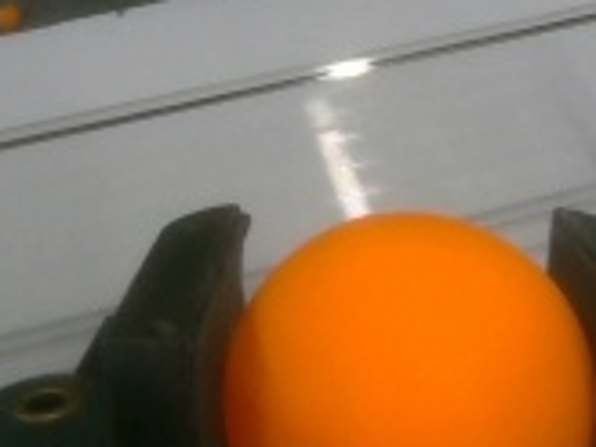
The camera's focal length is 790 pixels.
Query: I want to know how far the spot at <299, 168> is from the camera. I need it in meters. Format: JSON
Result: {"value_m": 0.238}
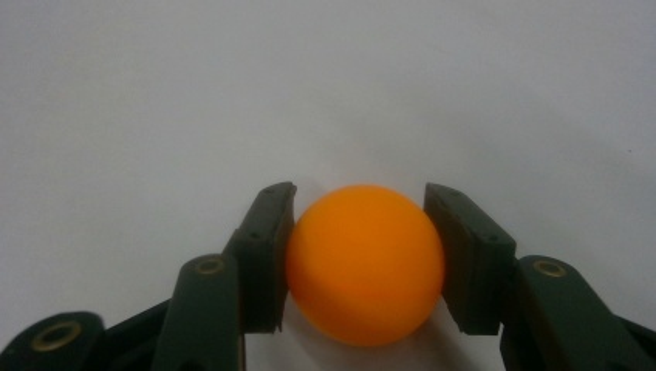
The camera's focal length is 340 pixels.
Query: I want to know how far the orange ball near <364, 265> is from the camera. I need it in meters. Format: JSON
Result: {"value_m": 0.070}
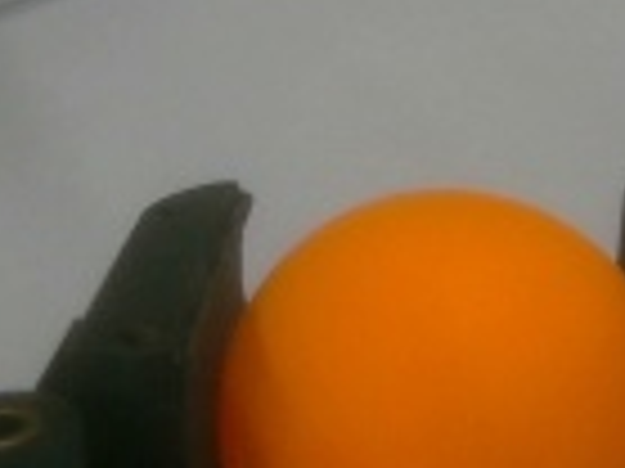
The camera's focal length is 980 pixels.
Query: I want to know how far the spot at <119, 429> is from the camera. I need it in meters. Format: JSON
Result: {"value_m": 0.072}
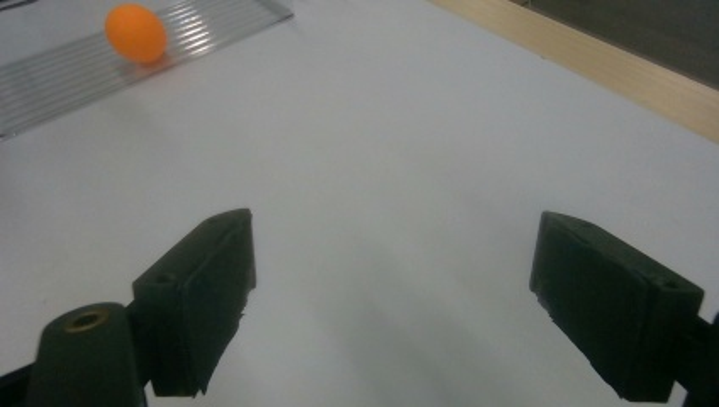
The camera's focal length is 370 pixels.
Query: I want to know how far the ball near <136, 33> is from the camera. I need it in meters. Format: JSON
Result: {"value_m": 0.272}
